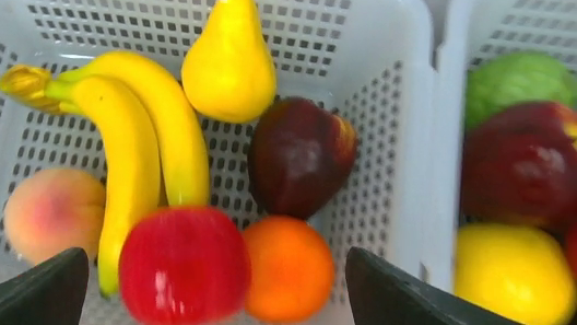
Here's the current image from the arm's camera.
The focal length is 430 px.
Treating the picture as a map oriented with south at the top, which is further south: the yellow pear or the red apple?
the yellow pear
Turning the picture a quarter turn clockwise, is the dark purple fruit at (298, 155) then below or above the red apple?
below
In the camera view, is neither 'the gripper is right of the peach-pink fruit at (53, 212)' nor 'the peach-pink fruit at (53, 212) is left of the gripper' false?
yes
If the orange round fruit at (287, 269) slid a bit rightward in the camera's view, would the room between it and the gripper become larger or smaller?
larger
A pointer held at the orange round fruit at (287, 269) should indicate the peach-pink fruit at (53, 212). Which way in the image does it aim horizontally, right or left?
left
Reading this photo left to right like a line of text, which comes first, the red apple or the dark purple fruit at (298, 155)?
the red apple
